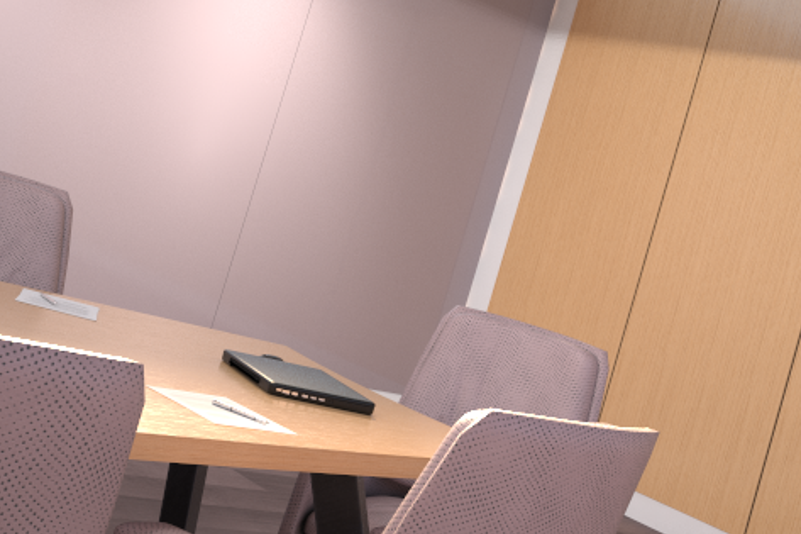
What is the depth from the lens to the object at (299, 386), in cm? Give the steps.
Opposite edges: (223, 360), (373, 403)
Physical span across the line of sight ≈ 32.0 cm
Span in the image = sqrt((373 - 223)^2 + (403 - 360)^2) = 156 px
Focal length ≈ 1500 px
Depth = focal length * physical span / span in the image = 1500 * 32.0 / 156 = 307.7 cm
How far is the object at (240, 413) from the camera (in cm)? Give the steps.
Opposite edges: (213, 399), (267, 424)
Physical span across the line of sight ≈ 10.1 cm
Span in the image = sqrt((267 - 213)^2 + (424 - 399)^2) = 60 px
Depth = focal length * physical span / span in the image = 1500 * 10.1 / 60 = 252.5 cm
